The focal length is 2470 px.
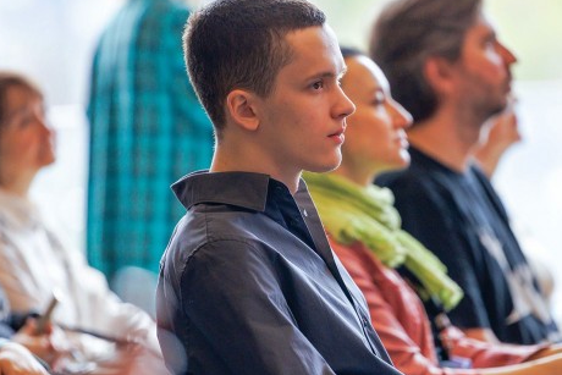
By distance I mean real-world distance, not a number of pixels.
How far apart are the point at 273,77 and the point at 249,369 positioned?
1.51ft

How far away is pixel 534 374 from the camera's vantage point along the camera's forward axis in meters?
4.19

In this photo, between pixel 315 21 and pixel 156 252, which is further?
pixel 156 252

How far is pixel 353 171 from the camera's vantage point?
4585 millimetres

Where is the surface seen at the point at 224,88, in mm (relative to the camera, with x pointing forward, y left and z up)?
(3361, 77, 134)

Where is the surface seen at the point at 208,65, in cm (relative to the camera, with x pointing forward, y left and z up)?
(337, 10, 17)

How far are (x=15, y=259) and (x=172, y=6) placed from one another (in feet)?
4.68

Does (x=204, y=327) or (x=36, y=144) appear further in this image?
(x=36, y=144)

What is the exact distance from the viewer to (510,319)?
526 cm

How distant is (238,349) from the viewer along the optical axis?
10.0 ft

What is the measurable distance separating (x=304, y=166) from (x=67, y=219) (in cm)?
581

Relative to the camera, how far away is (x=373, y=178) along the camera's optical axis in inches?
194

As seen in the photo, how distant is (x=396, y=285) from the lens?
4420mm

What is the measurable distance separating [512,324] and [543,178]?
457cm

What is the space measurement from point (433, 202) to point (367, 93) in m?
0.58

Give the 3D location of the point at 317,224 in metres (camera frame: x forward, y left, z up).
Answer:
(3.52, -0.05, -0.05)

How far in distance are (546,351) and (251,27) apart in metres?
1.47

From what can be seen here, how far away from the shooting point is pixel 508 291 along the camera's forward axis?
5.29 metres

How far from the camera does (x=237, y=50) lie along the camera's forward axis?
10.9ft

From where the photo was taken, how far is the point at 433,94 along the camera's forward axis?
5476 millimetres

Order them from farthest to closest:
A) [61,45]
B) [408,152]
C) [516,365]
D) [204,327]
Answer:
1. [61,45]
2. [408,152]
3. [516,365]
4. [204,327]

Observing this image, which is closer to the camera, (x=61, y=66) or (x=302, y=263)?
(x=302, y=263)

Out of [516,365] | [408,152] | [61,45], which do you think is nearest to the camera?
[516,365]
